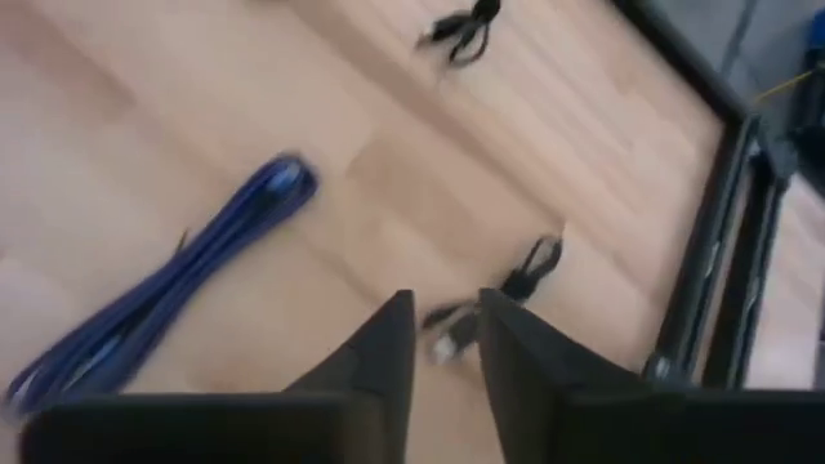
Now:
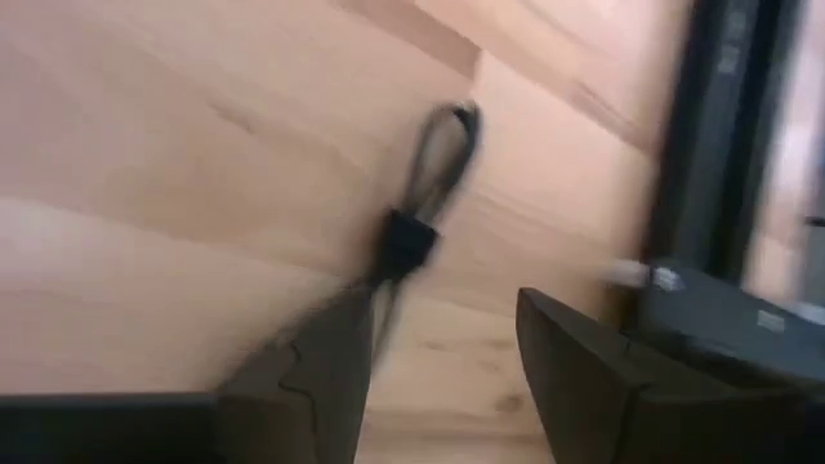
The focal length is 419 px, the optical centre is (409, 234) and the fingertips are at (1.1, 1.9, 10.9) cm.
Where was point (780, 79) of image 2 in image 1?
[759, 294]
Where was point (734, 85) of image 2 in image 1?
[716, 287]
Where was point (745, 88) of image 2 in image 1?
[726, 291]
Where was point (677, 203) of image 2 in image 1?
[676, 336]
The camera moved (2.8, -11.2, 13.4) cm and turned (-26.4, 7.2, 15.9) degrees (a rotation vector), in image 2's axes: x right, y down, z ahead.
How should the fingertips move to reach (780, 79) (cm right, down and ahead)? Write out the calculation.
Same point in image 1: (759, 294)
Lens distortion: small
With the camera's turn undone = (759, 294) rotated by (26.4, -7.2, -15.9) degrees = (681, 7)
Parallax in x = 681 - 780 = -99 px
Pixels from centre = 681 - 409 = 272 px
Depth = (focal length * move right - pixels from centre * move ahead) / parallax = (419 * 2.8 - 272 * 13.4) / (-99) = (1173.2 - 3644.8) / (-99) = -2471.6 / (-99) = 25.0 cm
Right of the camera: about 22.5 cm
Down from the camera: about -9.3 cm
Offset = (right, down, depth) - fingertips = (22.5, -9.3, 25.0) - (1.1, 1.9, 10.9) = (21.4, -11.2, 14.1) cm
If I closed now, would that point be between the fingertips? no
